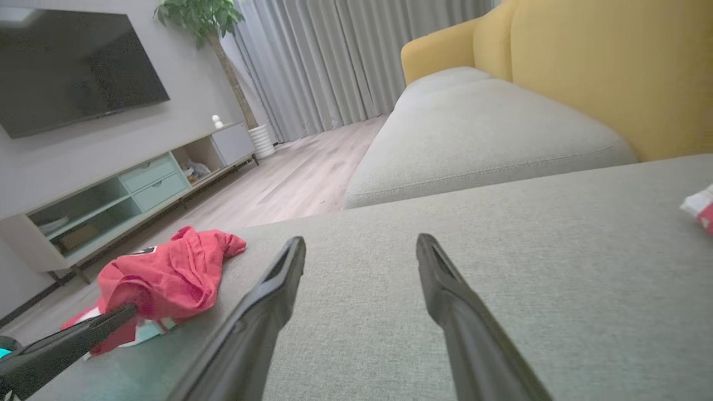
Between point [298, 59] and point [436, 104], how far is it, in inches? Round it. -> 122 in
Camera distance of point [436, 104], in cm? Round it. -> 101 cm
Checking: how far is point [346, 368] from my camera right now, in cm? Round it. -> 19 cm
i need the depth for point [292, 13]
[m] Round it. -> 3.19 m
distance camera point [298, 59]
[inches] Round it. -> 135 in
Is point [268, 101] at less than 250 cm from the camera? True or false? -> False
